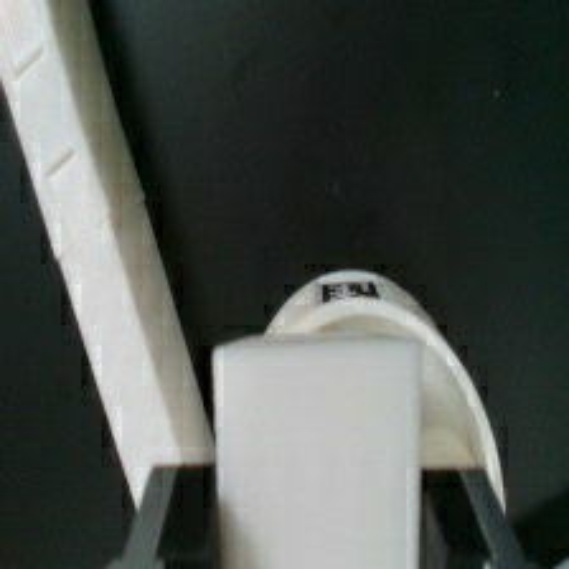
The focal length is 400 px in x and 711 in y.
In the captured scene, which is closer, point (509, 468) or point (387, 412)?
point (387, 412)

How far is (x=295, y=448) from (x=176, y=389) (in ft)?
0.293

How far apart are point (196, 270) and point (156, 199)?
0.076ft

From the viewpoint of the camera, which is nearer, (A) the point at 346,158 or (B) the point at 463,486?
(B) the point at 463,486

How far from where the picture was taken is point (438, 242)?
16.1cm

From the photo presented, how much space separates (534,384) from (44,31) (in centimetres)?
19.6

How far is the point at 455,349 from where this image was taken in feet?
0.544

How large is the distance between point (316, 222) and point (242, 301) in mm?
36

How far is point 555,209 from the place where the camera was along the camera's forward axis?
157mm

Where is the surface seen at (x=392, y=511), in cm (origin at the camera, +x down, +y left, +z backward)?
(2.5, -2.0, -7.6)

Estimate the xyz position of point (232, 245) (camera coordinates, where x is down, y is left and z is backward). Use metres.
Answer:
(-0.008, 0.023, -0.166)

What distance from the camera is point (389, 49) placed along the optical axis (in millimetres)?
154

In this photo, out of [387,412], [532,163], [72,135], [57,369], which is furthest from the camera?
[57,369]

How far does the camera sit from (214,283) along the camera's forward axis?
0.168 metres

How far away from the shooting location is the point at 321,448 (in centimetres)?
7.6

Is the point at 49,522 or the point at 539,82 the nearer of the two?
the point at 539,82

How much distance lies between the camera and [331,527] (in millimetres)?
76

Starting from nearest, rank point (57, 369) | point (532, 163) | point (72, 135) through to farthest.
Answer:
point (72, 135) → point (532, 163) → point (57, 369)

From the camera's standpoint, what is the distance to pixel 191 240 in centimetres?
16.7

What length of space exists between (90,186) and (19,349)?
0.245ft

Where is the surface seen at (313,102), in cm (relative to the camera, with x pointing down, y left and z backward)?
(-3.9, -1.0, -15.8)

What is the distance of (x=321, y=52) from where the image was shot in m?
0.155

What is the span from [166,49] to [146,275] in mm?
51
